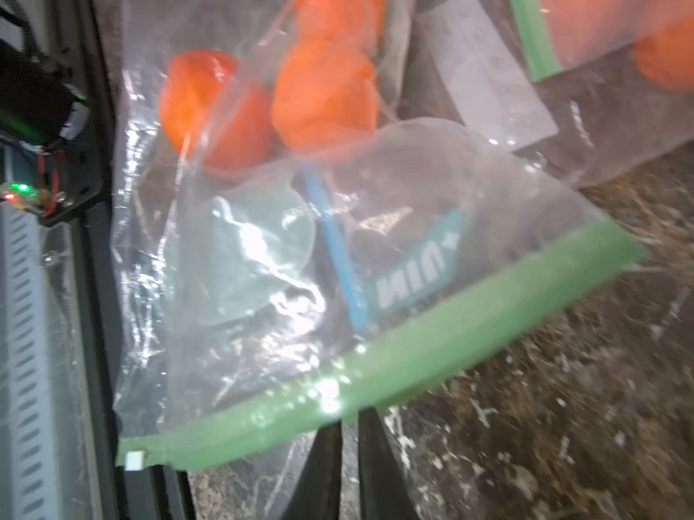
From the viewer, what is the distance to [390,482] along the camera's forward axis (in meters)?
0.064

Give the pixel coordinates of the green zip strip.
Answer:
(384,361)

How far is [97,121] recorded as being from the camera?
0.943 ft

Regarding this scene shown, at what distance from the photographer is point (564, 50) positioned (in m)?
0.146

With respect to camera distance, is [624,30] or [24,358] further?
[24,358]

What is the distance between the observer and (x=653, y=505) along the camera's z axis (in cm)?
14.0

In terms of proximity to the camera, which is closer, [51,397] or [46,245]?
[51,397]

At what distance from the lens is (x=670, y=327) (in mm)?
156

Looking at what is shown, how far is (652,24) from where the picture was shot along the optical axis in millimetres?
132

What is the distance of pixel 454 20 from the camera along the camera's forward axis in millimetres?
231

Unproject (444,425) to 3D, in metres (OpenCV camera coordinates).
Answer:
(0.056, 0.088, 0.167)

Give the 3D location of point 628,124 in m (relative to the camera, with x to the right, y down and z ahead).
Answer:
(0.182, -0.082, 0.185)

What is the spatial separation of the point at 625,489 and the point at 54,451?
0.357 metres

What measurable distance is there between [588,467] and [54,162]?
0.463 metres

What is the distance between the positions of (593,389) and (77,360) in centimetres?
34.9

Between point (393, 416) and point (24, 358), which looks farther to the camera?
point (24, 358)

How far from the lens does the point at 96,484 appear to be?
20.1 centimetres

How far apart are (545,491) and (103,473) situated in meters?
0.276
